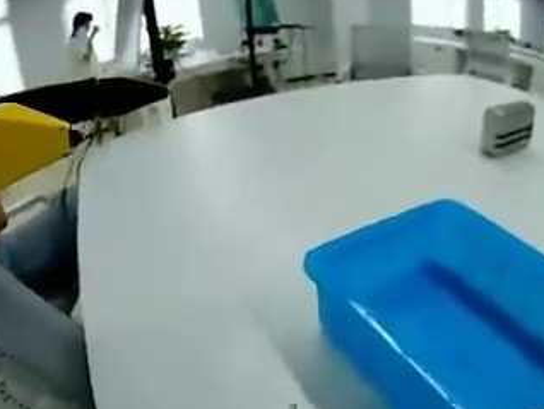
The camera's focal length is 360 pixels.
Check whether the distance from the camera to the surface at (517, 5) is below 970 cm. yes
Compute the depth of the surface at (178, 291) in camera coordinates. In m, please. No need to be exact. 0.25 m
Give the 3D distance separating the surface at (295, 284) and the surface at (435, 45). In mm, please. 3260 mm
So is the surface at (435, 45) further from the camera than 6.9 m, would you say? no
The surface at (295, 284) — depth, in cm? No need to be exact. 25 cm
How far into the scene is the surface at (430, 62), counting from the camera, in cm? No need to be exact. 288 cm
